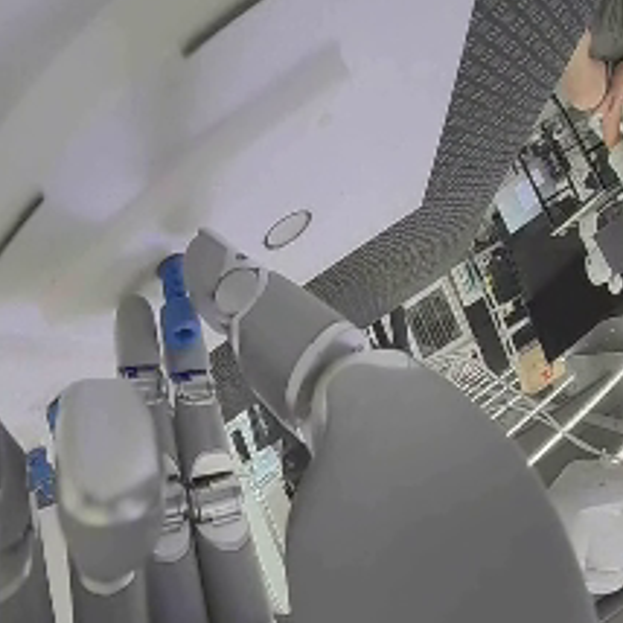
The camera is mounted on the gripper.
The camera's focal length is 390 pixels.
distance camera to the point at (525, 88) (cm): 18.6
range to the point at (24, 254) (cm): 8.6
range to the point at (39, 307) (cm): 10.5
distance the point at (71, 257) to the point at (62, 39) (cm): 6.6
